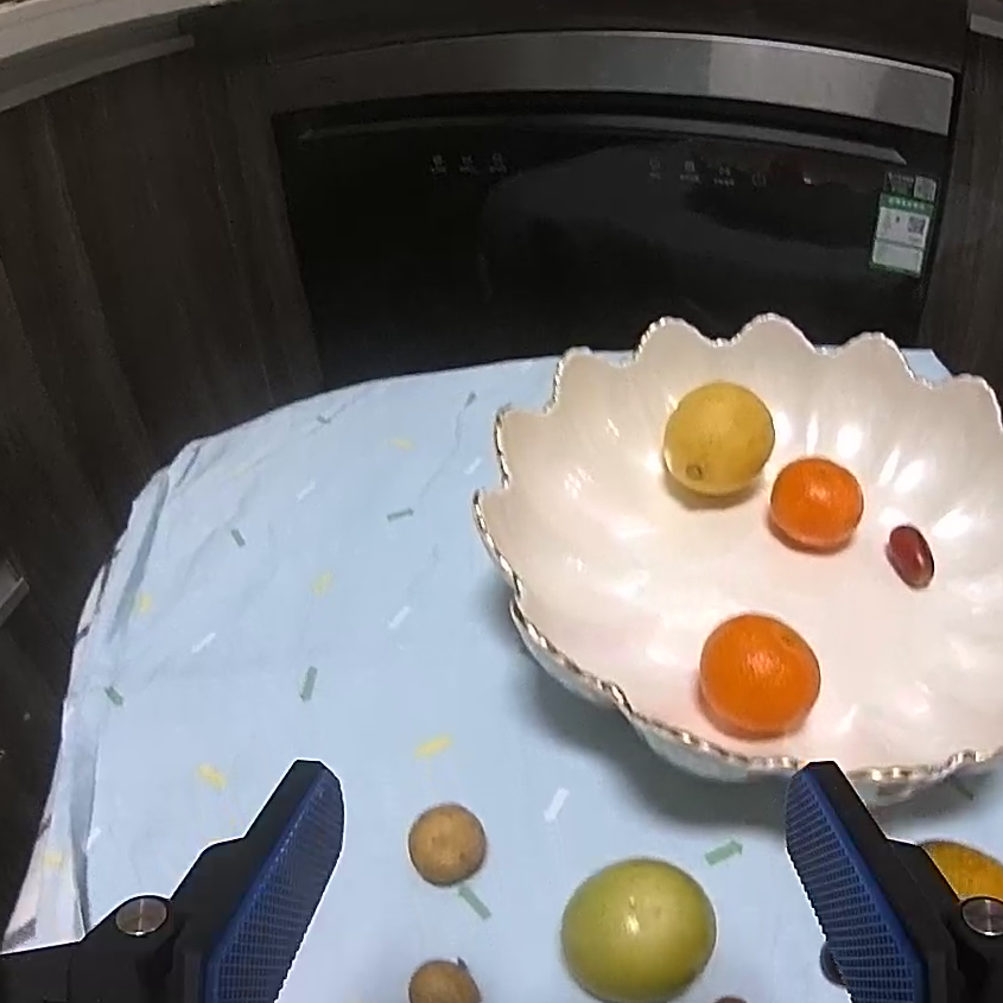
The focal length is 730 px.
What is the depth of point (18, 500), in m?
0.44
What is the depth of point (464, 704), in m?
0.29
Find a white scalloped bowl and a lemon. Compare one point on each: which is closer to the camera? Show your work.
White scalloped bowl: pixel (964, 671), depth: about 28.0 cm
Lemon: pixel (721, 435), depth: about 33.2 cm
Compare the depths: 28.0 < 33.2
Closer: white scalloped bowl
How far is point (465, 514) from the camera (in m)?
0.37
